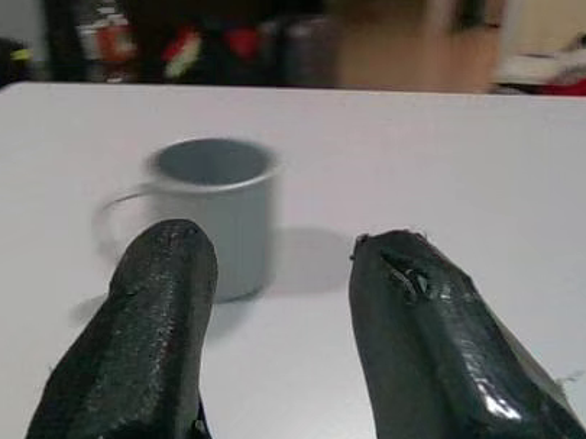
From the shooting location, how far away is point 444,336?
6.9 centimetres

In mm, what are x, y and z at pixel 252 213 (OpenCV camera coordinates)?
(-24, -3, 336)

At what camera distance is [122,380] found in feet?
0.200

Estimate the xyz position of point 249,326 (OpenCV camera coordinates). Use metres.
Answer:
(-0.025, 0.061, 0.337)

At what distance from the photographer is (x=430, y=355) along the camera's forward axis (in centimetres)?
6.9

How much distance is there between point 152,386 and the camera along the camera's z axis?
0.061 m

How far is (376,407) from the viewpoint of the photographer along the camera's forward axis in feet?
0.299

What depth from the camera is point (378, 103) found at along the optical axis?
2.572 feet

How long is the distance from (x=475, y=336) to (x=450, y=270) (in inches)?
0.52

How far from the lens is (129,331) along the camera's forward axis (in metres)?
0.067

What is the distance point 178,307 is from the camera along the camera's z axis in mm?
72

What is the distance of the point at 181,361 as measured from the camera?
0.066 m

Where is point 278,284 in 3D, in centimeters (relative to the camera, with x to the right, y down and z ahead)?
(-1.0, 4.1, 37.4)

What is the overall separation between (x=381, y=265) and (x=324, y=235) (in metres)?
0.340
